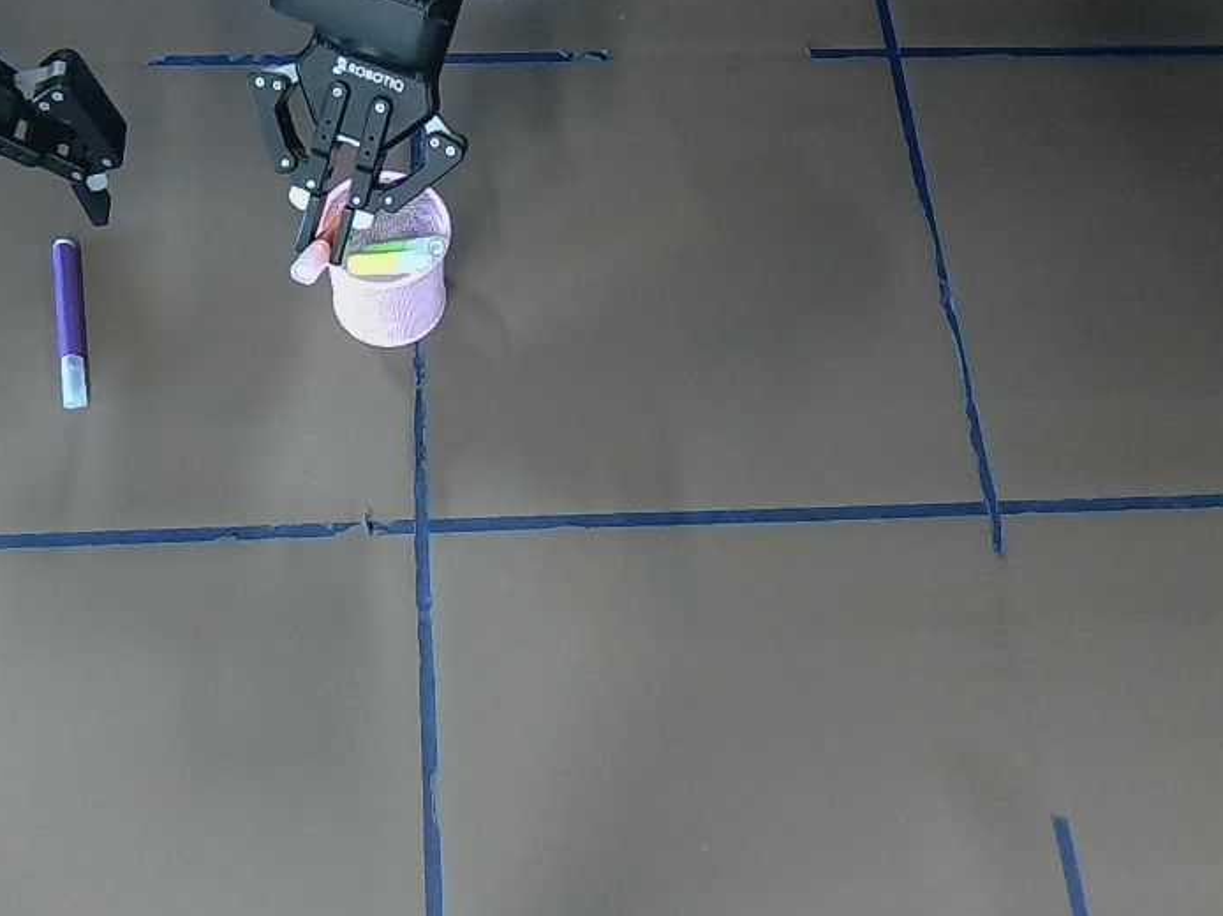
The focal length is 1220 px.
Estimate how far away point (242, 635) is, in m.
0.799
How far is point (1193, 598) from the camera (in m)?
0.841
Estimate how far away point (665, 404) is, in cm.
88.1
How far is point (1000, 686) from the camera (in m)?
0.808
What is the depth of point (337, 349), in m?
0.886
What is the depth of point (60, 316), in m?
0.879
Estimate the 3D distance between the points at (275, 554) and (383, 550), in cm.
7.2
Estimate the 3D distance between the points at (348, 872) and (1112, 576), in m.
0.552
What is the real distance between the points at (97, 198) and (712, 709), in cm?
49.1
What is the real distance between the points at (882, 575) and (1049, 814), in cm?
17.9
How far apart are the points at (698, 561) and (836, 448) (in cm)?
13.5
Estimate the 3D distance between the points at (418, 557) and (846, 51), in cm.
55.9
